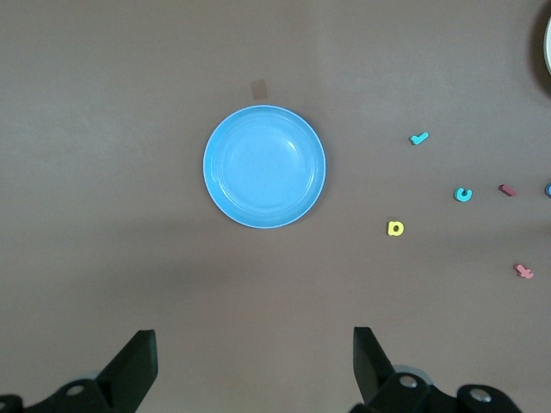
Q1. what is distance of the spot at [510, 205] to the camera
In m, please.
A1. Its depth is about 0.562 m.

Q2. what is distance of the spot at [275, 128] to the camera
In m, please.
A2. I'd say 0.543 m.

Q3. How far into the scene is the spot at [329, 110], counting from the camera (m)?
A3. I'd estimate 0.543 m.

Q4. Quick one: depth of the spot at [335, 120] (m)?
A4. The depth is 0.546 m.

